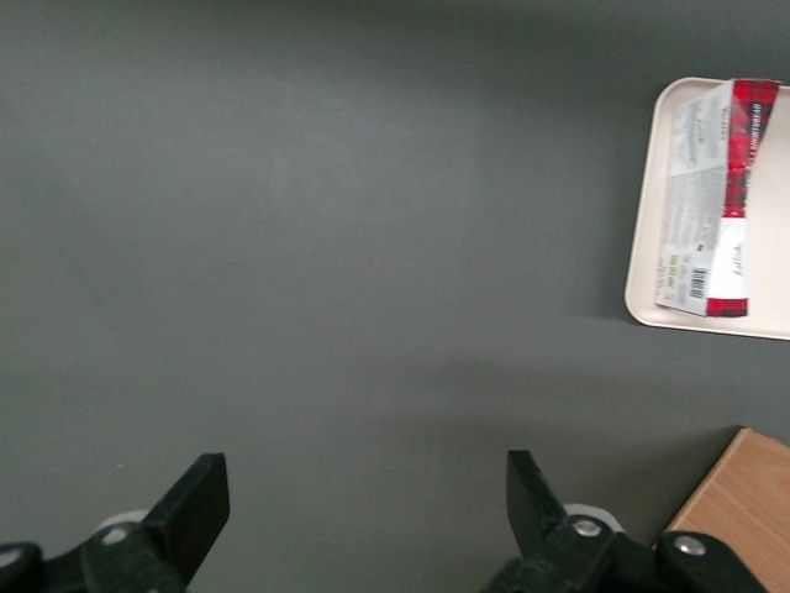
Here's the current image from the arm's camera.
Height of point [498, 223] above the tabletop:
0 millimetres.
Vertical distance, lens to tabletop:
537 millimetres.
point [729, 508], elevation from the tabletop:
56 millimetres.
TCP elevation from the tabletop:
382 millimetres.
